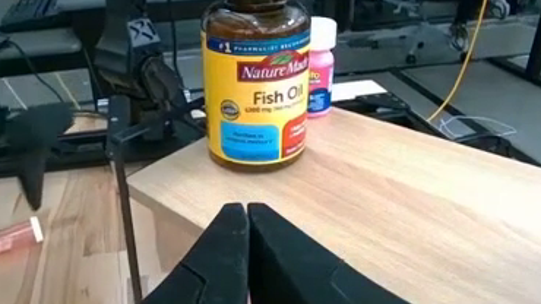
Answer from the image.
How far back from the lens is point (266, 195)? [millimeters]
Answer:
311
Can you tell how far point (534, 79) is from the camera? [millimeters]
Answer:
3071
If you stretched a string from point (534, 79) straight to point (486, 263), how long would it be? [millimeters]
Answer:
3202
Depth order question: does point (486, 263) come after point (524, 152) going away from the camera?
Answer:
No
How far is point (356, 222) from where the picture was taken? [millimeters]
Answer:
290
